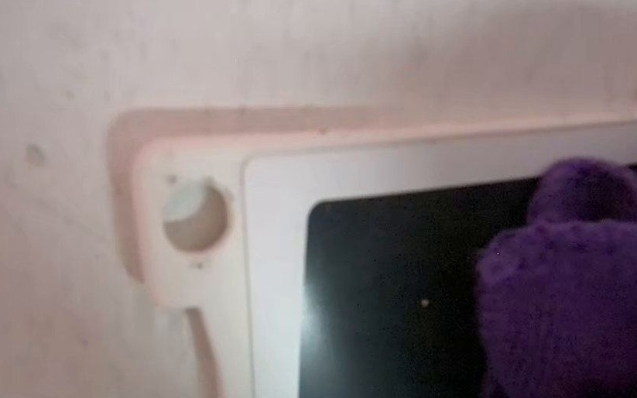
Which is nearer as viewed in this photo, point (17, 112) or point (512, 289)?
point (17, 112)

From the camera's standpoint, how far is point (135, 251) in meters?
0.064

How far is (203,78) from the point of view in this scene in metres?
0.063

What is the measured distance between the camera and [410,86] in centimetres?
7.6

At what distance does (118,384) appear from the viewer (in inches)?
2.62

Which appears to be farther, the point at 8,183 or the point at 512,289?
the point at 512,289

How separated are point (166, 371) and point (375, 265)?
0.111 ft

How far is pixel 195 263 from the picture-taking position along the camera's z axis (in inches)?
2.61

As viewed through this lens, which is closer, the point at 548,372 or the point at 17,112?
the point at 17,112

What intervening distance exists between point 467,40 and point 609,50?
0.028m

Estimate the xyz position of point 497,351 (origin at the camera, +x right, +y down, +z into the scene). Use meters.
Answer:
(0.027, 0.022, 0.079)

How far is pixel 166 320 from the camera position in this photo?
0.221 feet

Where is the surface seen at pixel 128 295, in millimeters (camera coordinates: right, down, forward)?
(-25, 12, 64)

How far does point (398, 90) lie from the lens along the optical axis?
0.075 meters

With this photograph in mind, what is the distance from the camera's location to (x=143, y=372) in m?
0.068

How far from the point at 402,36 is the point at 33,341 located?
60mm

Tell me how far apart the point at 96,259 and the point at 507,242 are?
0.187 feet

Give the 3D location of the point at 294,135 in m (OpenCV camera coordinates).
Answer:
(-0.003, -0.007, 0.070)

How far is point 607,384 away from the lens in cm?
7.9

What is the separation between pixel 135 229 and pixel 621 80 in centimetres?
8.1

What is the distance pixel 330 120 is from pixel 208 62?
1.7 centimetres
